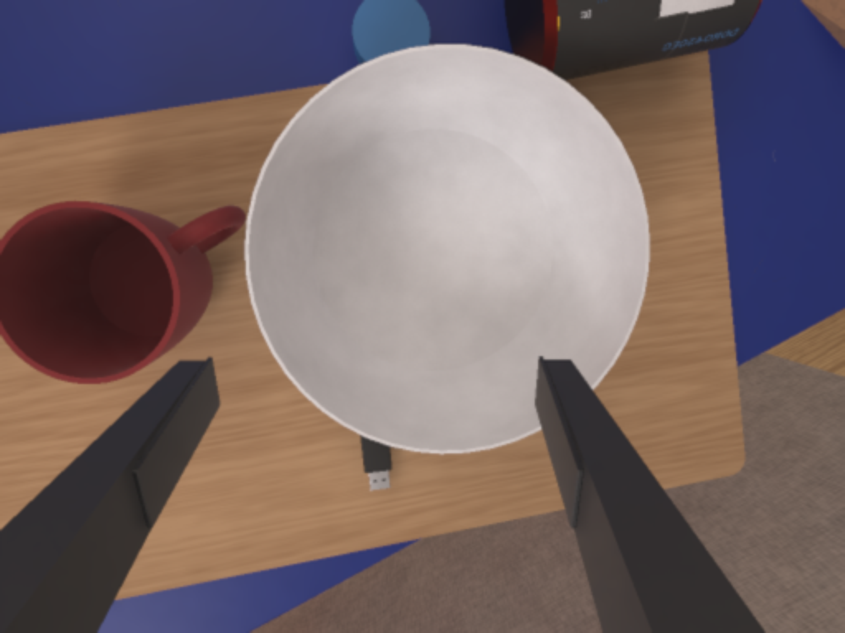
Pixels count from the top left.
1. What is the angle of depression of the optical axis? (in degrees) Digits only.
81
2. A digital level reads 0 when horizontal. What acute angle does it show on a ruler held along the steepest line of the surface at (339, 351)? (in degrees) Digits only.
65
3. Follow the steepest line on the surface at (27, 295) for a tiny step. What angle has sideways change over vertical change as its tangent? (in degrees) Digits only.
2
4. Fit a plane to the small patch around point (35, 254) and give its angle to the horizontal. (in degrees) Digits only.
88
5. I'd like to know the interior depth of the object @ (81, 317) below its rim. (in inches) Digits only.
3
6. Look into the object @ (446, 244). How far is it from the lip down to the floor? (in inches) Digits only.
3
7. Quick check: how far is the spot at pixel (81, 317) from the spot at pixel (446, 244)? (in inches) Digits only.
8
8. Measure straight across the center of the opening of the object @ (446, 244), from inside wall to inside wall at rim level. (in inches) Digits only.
7
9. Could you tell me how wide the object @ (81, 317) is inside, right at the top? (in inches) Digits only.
3
